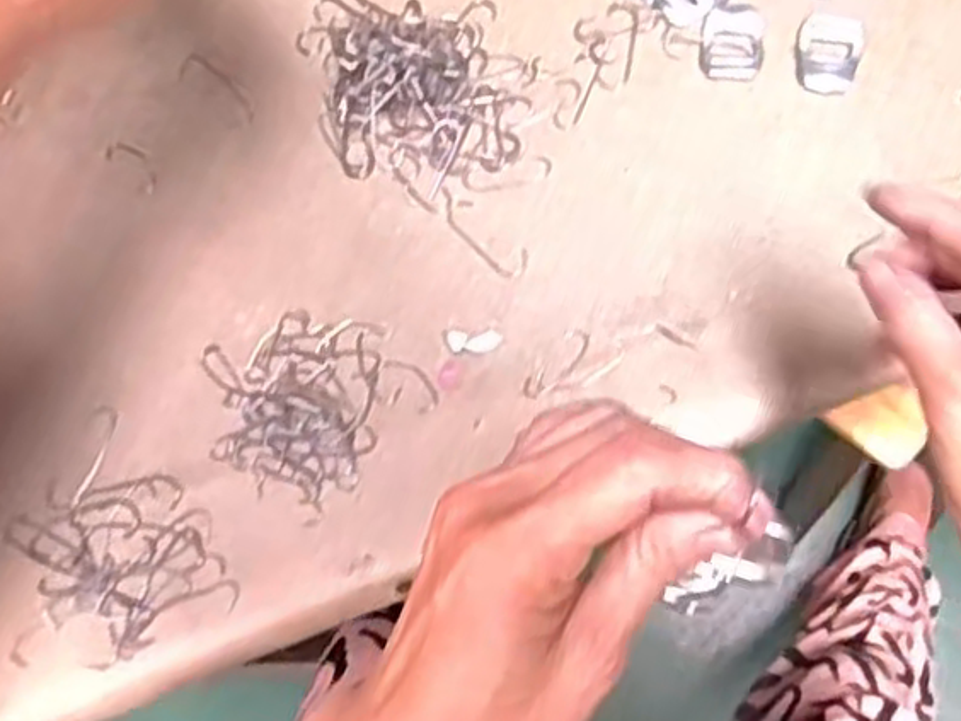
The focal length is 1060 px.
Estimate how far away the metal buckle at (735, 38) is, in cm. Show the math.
Endpoints: (731, 4), (731, 81)
Real span ≈ 3.7 cm
Span in the image = 81 - 4 = 77 px
Depth = focal length · real span / span in the image = 1060 · 3.7 / 77 = 50.9 cm
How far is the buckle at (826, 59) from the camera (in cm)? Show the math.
Endpoints: (829, 14), (829, 95)
Real span ≈ 3.9 cm
Span in the image = 95 - 14 = 81 px
Depth = focal length · real span / span in the image = 1060 · 3.9 / 81 = 51.0 cm
